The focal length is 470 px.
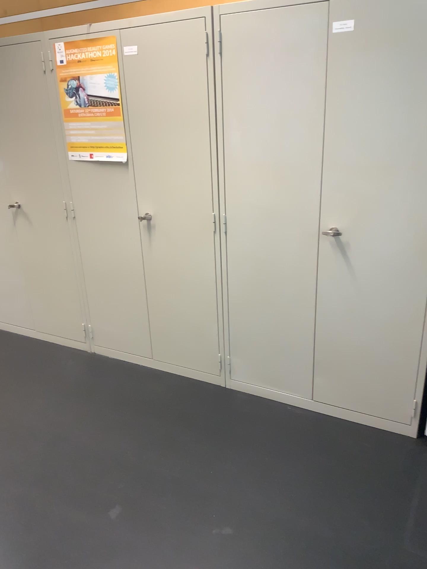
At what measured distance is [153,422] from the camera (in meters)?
2.39

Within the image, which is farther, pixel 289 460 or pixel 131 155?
pixel 131 155

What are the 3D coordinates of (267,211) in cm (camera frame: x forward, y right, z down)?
(221, 25, -31)

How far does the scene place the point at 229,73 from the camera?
81.9 inches

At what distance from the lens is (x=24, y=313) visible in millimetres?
3336

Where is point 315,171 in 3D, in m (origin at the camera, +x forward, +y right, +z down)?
(2.04, 0.44, -0.46)

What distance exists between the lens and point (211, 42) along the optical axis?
81.6 inches

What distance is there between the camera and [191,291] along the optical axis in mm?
2576

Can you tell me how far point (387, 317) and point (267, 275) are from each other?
584mm

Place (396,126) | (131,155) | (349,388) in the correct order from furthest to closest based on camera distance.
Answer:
1. (131,155)
2. (349,388)
3. (396,126)

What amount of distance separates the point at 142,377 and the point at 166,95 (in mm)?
1573

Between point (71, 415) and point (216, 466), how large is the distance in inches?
33.5

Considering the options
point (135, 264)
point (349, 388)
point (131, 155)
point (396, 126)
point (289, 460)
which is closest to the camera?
point (396, 126)

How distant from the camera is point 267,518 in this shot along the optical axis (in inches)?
71.1

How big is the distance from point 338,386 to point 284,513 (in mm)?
719

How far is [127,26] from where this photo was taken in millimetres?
2258

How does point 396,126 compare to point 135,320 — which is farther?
point 135,320

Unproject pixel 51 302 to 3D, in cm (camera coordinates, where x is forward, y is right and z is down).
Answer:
(317, -108, 16)

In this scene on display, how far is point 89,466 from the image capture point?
210 centimetres

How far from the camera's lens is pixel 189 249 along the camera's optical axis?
2.49 metres

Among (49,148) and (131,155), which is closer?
(131,155)

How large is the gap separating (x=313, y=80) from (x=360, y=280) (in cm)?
87

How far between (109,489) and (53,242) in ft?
5.21
